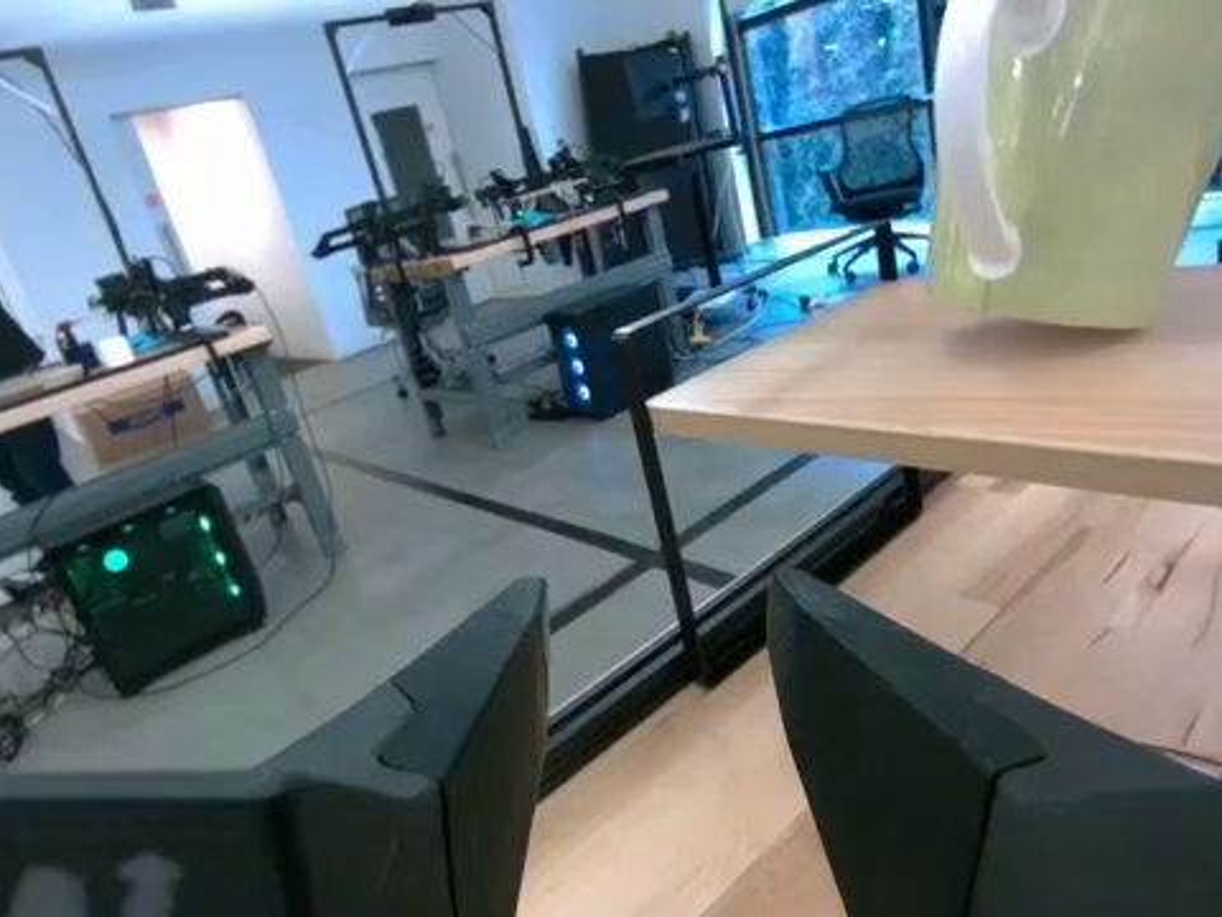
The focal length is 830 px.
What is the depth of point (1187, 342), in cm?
26.6
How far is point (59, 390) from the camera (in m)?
2.35
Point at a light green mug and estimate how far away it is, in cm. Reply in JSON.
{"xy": [1088, 92], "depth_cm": 25.5}
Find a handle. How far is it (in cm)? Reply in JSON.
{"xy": [963, 149], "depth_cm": 27.4}
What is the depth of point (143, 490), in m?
2.38
